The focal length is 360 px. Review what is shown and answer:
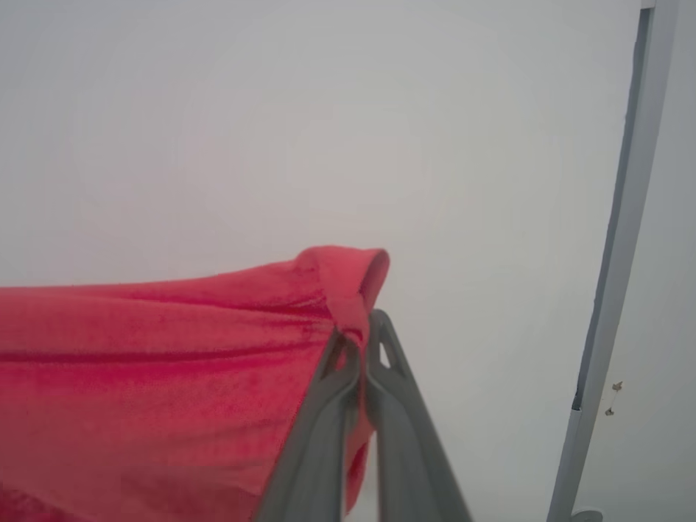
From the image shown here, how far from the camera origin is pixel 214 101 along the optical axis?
1.187ft

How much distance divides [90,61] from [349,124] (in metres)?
0.263

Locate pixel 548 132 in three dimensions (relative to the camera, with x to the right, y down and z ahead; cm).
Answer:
(20.6, -13.1, 36.5)

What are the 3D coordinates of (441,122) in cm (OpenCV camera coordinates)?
(9.4, -13.9, 36.1)

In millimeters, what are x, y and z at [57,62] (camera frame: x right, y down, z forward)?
(-288, -197, 353)

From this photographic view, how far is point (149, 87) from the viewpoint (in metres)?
0.360

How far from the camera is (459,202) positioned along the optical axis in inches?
15.35

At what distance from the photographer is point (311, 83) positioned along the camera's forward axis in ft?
1.158

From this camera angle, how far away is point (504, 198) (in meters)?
0.387

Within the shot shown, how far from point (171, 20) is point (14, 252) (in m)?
0.309

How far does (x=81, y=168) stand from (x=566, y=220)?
1.723 ft

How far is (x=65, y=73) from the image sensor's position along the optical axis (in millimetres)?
356

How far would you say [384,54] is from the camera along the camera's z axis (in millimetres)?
346

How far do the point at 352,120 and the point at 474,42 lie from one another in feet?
0.455

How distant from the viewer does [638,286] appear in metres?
0.383

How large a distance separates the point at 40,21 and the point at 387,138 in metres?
0.362

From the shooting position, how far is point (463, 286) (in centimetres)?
41.1

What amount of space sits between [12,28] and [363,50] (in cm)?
35.1
